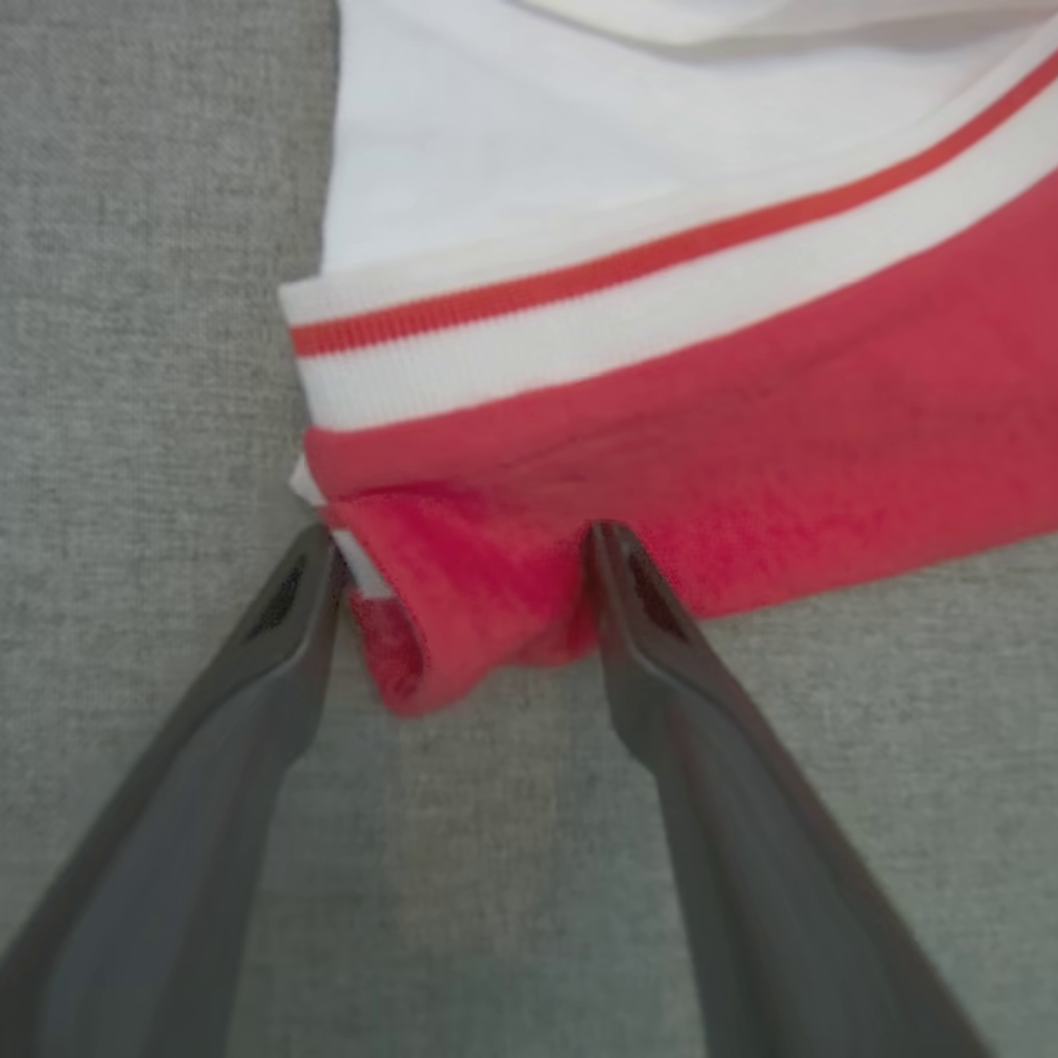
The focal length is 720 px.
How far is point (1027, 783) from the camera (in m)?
0.105
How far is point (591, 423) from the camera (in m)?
0.092
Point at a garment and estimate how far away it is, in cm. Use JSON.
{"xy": [853, 362], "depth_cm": 10.1}
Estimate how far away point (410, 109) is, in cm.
10.2
